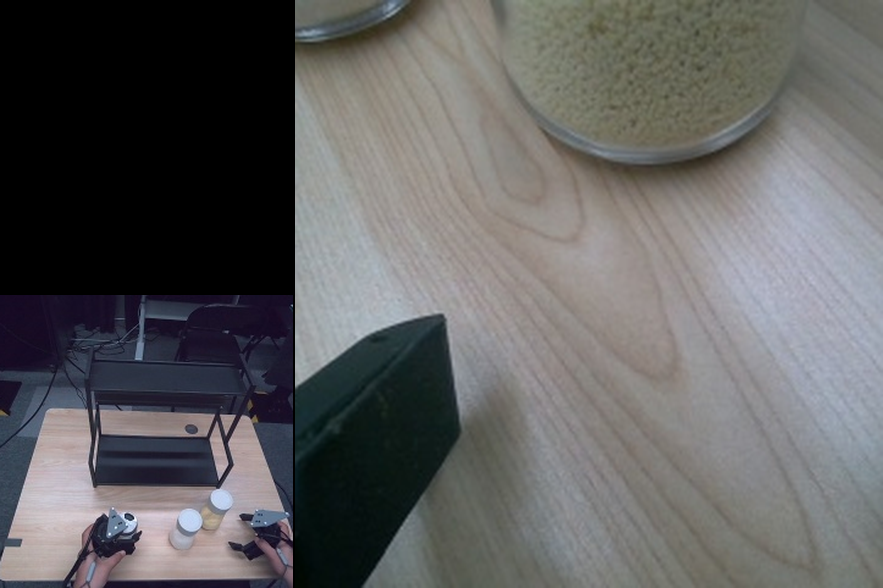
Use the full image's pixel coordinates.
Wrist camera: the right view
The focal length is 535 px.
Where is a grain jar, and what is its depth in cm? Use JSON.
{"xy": [651, 65], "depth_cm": 8.1}
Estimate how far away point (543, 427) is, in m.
0.08
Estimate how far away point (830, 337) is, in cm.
9.1
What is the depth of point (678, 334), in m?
0.09
